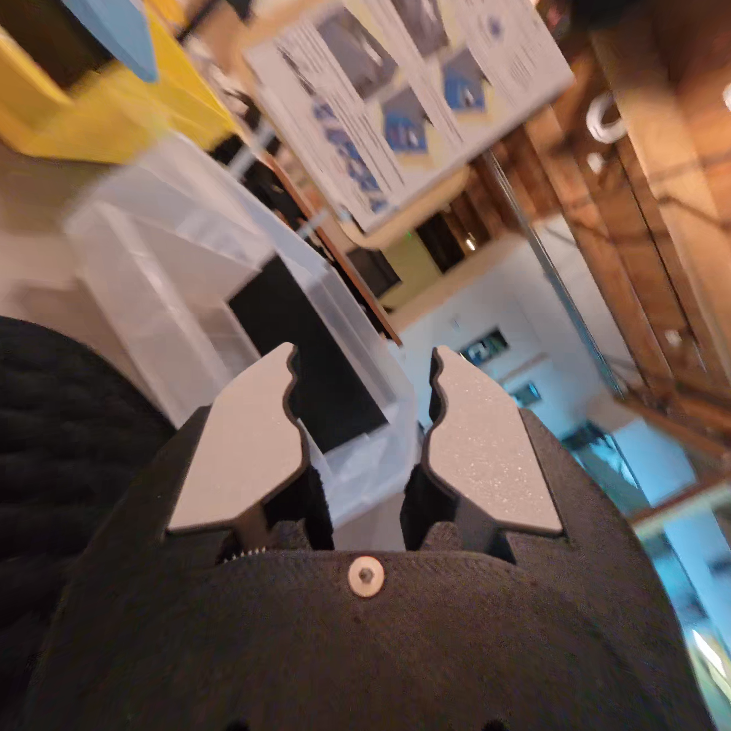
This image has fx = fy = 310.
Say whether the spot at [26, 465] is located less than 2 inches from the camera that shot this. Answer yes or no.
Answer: no
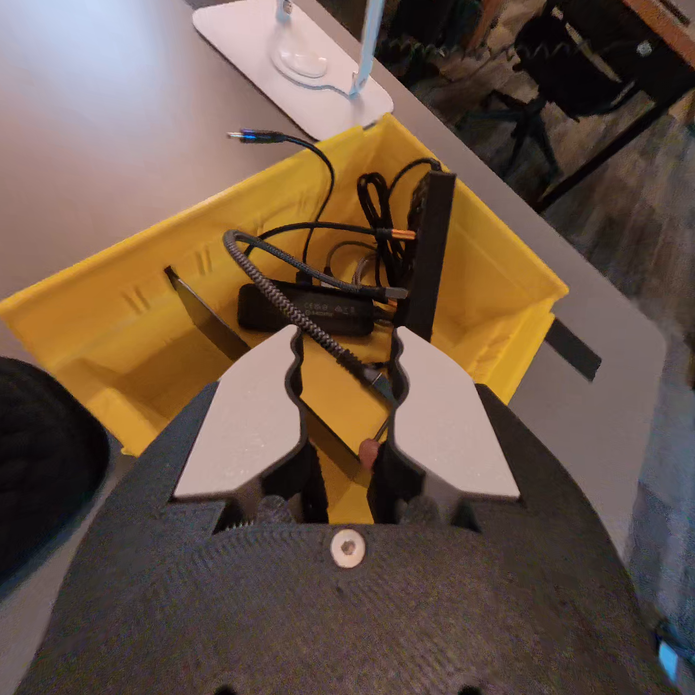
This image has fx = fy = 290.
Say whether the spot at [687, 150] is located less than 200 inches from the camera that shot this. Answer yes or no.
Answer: yes
